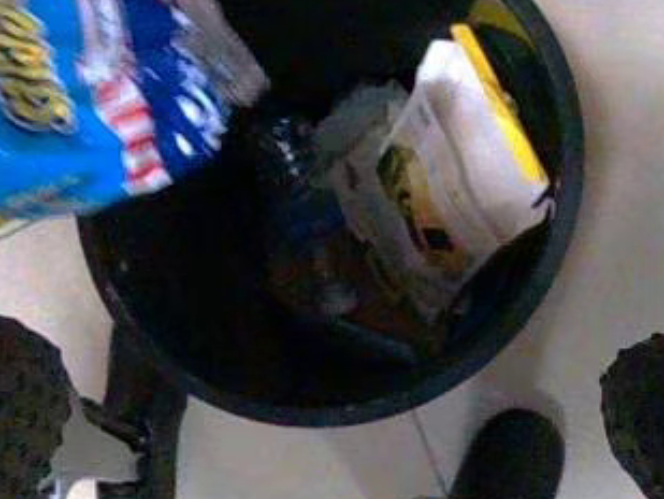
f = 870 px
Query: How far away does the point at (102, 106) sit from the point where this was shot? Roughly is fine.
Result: 0.21 m
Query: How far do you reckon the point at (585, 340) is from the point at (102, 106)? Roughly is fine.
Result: 0.47 m
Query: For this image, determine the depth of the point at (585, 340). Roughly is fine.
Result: 0.61 m
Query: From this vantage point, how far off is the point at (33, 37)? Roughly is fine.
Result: 0.21 m
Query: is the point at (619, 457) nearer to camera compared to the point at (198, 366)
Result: yes
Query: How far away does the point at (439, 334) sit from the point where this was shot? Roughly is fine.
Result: 0.62 m
